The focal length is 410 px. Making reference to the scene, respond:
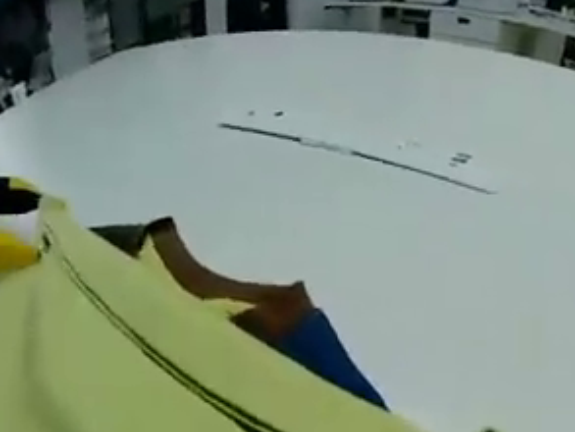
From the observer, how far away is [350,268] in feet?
0.69

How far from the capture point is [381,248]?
0.22 metres

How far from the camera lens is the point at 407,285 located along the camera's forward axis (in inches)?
7.57

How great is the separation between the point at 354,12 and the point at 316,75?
7.696ft

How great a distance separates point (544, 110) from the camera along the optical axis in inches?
16.13

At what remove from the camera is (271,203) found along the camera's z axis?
0.915 ft

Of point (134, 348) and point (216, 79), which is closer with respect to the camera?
point (134, 348)

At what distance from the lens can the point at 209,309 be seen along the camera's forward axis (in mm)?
187

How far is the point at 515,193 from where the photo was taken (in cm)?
25.4

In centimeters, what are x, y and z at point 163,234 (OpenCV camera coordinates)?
(-7.9, 0.8, 25.7)

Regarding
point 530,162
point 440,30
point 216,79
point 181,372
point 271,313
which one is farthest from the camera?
point 440,30

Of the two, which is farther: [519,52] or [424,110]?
[519,52]

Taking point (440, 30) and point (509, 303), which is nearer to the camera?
point (509, 303)

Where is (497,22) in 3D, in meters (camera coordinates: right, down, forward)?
(0.929, -1.035, 1.749)

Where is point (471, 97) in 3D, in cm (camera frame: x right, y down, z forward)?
(20.7, -15.1, 45.1)

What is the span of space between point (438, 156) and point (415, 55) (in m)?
0.44

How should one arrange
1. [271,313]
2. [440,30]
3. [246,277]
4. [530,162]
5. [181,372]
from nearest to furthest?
[181,372] < [271,313] < [246,277] < [530,162] < [440,30]

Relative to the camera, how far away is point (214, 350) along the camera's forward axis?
0.513ft

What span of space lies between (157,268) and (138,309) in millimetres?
40

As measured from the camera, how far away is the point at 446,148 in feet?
1.06

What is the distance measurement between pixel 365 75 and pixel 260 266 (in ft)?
1.37

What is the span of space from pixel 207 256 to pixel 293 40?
0.82 meters

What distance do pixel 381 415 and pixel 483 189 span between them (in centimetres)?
19.5
